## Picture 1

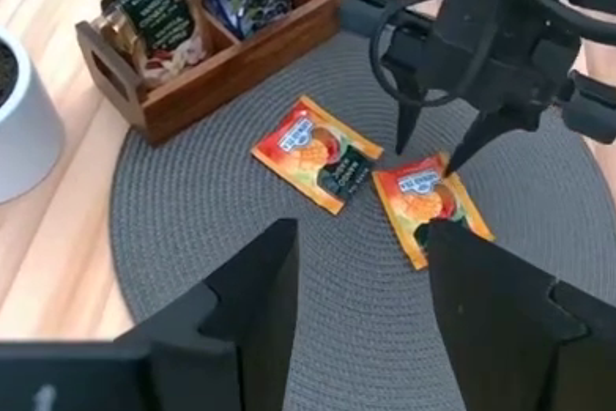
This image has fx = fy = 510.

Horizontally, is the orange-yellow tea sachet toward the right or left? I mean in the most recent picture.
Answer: Right
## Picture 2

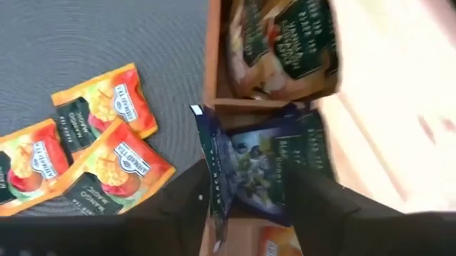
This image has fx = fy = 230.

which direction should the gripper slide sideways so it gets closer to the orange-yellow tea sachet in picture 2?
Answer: Left
